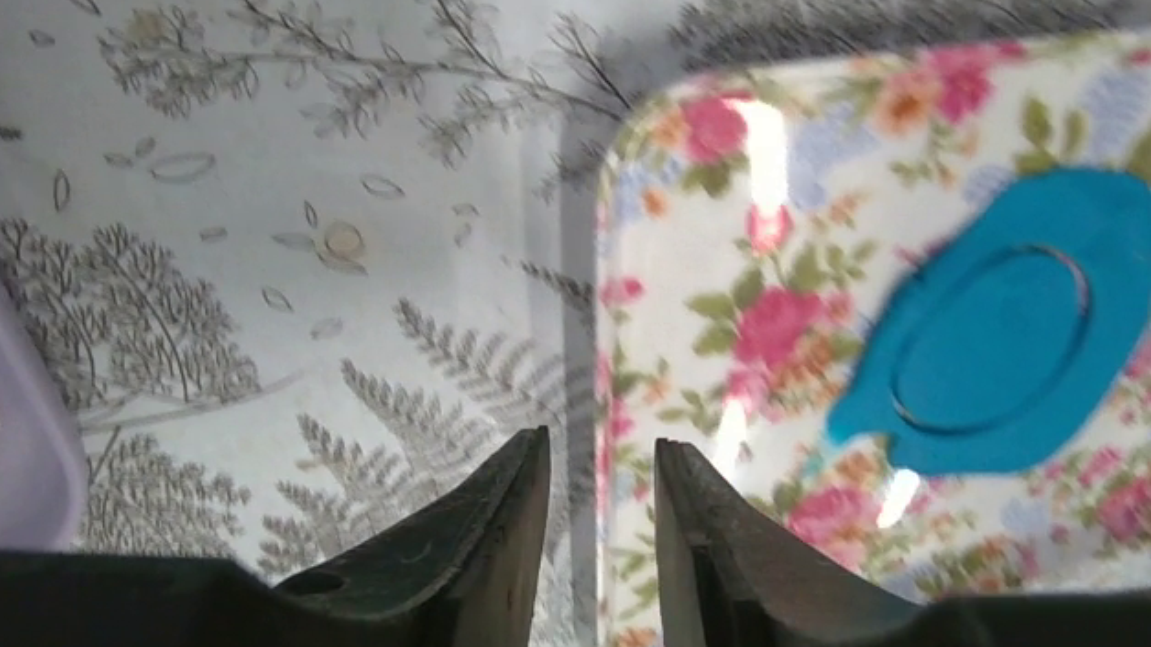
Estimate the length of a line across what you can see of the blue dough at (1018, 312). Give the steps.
Physical span ~ 10.6 cm
Edge pixels: (921, 473), (1105, 171)
Span in pixels = sqrt((1105 - 921)**2 + (473 - 171)**2) = 354 px
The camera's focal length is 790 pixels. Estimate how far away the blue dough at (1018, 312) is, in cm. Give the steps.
Depth = focal length * physical span / span in pixels = 790 * 10.6 / 354 = 23.7 cm
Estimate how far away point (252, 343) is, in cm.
16.9
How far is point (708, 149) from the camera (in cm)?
17.6
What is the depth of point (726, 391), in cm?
21.9
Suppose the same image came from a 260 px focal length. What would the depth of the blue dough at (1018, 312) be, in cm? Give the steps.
Depth = focal length * physical span / span in pixels = 260 * 10.6 / 354 = 7.8 cm
